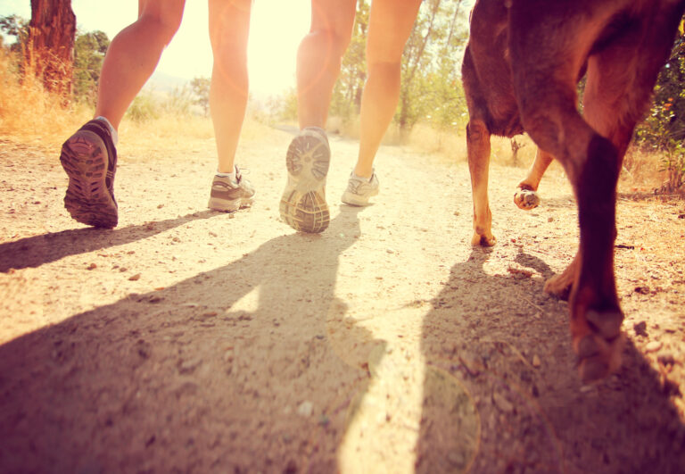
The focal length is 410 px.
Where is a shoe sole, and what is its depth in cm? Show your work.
Position in the image: (306, 185)
Opposite edges: (304, 231), (308, 135)
Size in the image = √((308 − 304)² + (231 − 135)²) = 96 px
Physical size ≈ 24.0 cm
Depth = focal length × physical size ÷ size in the image = 410 × 24.0 ÷ 96 = 102.5 cm
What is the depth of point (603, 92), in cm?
77.4
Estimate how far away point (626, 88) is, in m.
0.75
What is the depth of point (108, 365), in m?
0.59
